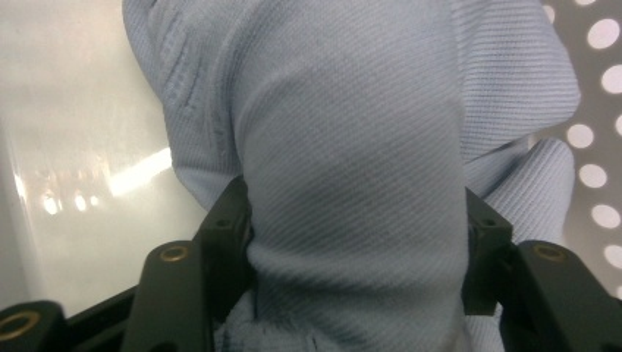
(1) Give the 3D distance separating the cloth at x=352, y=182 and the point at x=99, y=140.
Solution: Close to 93 millimeters.
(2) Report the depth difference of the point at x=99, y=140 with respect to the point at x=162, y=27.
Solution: It's 25 millimeters farther away.
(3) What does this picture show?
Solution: A black two-fingered gripper is around a bunched-up piece of light blue-grey ribbed fabric, with a shiny pale surface on the left and a panel with holes on the right.
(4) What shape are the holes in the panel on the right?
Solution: The holes are round.
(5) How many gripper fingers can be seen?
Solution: Two gripper fingers.
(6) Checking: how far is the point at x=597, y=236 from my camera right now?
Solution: About 143 millimeters.
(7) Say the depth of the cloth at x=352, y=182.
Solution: Maybe 63 millimeters.
